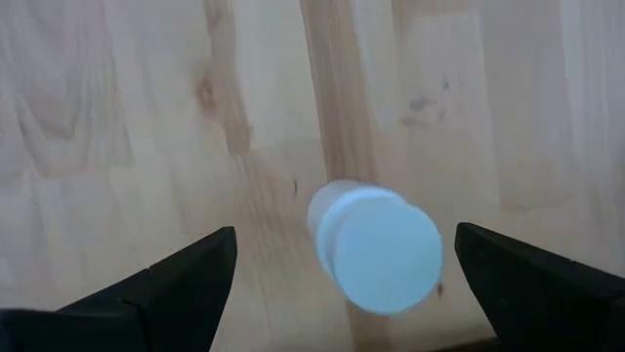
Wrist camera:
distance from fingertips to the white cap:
2.0 cm
